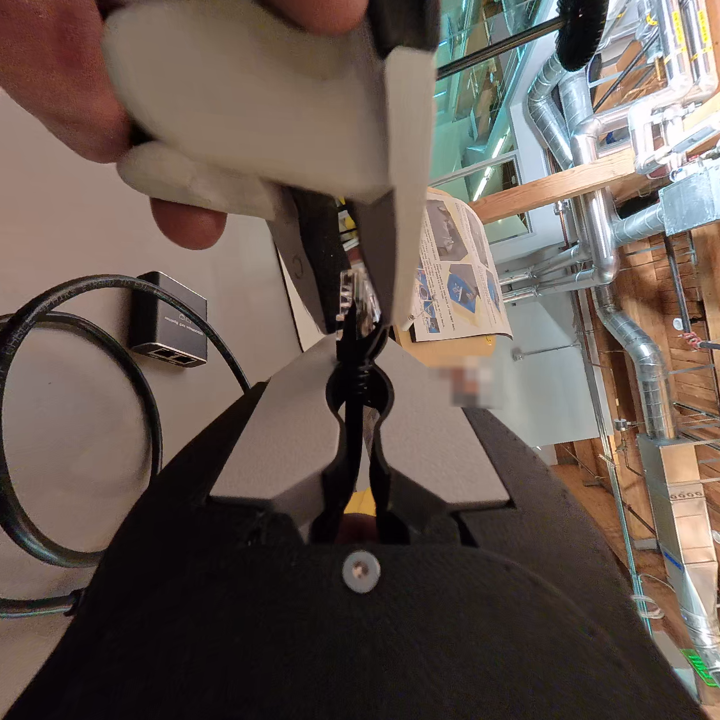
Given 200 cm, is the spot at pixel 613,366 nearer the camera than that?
No
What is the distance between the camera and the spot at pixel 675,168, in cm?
200.0 cm
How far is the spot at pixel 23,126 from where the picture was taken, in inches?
7.1 in
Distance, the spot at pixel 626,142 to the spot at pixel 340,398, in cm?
388.6 cm
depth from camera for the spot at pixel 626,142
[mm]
2643 mm
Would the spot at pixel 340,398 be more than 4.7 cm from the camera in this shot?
Yes
